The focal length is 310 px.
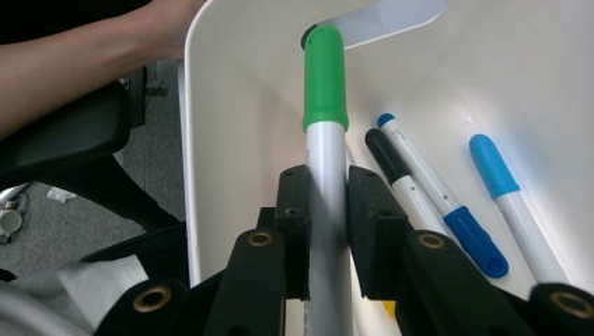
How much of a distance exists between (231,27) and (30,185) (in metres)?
1.45

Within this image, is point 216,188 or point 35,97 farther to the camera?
point 35,97

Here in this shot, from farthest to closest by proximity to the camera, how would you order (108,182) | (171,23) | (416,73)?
(108,182), (171,23), (416,73)

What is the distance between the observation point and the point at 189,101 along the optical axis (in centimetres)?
11.5

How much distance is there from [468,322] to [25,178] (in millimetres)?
373

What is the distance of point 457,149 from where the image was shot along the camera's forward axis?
228 millimetres

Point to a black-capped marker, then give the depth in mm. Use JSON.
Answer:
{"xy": [392, 168], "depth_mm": 220}

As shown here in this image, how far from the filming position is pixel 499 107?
214mm

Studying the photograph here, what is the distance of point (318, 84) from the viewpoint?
4.91 inches

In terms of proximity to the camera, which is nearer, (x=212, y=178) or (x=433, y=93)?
(x=212, y=178)

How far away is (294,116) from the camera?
0.23m

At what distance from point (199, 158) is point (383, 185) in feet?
0.21

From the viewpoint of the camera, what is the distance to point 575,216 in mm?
181

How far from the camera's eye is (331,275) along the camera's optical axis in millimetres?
90

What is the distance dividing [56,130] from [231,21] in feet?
0.79

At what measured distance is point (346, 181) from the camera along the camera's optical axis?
0.11 metres

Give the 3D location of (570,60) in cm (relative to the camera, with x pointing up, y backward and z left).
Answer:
(5.5, -15.5, -14.0)

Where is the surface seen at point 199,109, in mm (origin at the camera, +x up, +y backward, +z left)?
(23, -120, 38)

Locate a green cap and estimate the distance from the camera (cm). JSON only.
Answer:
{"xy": [324, 84], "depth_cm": 12.4}
